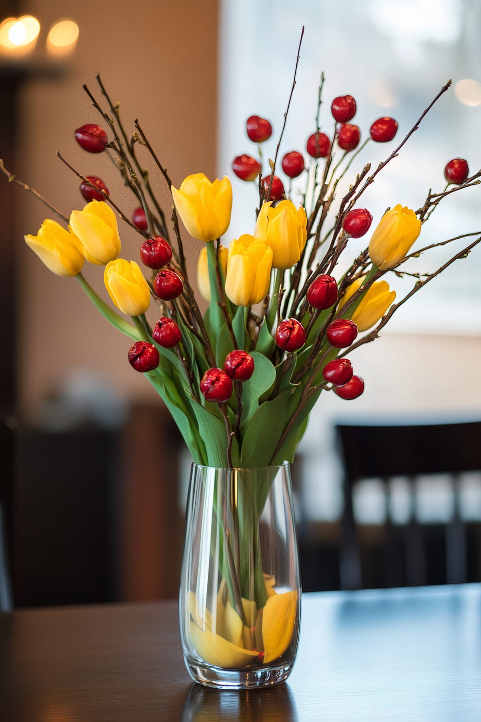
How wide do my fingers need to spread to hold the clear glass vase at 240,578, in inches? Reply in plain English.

To fit around the clear glass vase at 240,578, the fingers should spread 4.7 in.

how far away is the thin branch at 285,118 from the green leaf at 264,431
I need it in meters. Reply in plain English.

The vector from the green leaf at 264,431 to the thin branch at 285,118 has a length of 0.323 m.

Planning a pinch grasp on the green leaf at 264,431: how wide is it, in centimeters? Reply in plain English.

To grasp the green leaf at 264,431, the gripper must open about 3.7 cm.

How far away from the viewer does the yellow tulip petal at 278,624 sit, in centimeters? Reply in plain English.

Measured from the camera, the yellow tulip petal at 278,624 is 116.4 cm away.

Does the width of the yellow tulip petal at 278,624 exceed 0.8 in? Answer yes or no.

yes

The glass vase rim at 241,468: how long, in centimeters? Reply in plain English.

The longest visible dimension of the glass vase rim at 241,468 is 10.5 cm.

